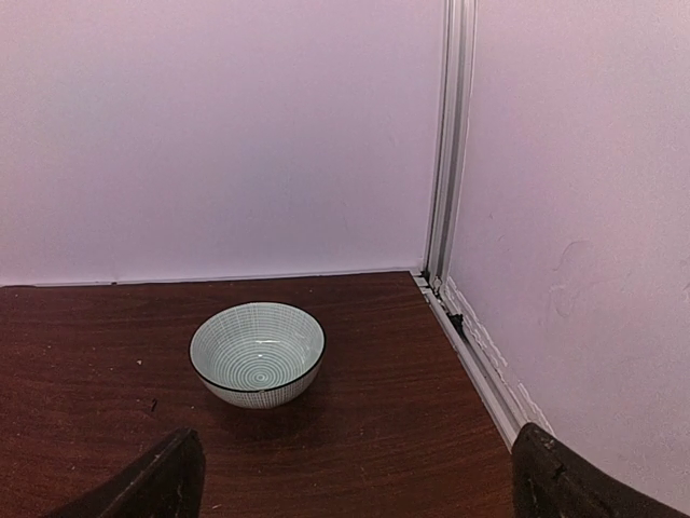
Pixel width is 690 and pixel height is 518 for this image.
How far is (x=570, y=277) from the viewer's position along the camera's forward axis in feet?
0.899

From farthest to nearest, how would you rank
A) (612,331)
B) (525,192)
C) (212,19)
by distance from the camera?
(212,19) → (525,192) → (612,331)

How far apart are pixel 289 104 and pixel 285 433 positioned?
36.1 cm

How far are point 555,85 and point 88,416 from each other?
1.679ft

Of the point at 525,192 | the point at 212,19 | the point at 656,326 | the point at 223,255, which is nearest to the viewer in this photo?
the point at 656,326

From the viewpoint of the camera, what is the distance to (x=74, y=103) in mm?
360

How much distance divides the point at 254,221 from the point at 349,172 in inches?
5.57

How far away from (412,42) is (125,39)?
0.364 metres

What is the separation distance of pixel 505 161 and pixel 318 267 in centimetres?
29.0

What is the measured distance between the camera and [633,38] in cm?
16.9

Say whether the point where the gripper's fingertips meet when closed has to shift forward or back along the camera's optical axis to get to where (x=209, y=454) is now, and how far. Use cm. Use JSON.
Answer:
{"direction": "forward", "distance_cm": 14.9}

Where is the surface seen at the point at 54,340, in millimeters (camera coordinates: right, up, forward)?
(-355, -100, 331)

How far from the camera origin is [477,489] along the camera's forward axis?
221 millimetres

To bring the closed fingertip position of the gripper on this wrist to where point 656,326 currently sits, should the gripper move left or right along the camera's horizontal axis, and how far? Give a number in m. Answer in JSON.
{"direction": "right", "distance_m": 0.204}

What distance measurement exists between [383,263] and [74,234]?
469 millimetres

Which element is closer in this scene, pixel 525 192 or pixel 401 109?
pixel 525 192

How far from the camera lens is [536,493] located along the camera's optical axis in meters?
0.074

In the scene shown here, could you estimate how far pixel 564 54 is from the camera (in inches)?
9.56

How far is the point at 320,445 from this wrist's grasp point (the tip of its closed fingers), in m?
0.194

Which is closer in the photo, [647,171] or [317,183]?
[647,171]

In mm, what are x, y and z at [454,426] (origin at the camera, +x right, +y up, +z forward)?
(87, -142, 275)

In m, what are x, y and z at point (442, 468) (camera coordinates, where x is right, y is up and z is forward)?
(0.070, -0.160, 0.239)

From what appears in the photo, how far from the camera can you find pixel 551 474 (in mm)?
68

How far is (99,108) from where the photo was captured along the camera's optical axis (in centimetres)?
37.2

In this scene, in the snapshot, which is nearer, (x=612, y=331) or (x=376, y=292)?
(x=612, y=331)

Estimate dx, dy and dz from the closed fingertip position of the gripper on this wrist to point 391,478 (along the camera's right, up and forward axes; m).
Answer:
(0.029, -0.108, 0.141)

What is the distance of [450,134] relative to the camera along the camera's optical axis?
444mm
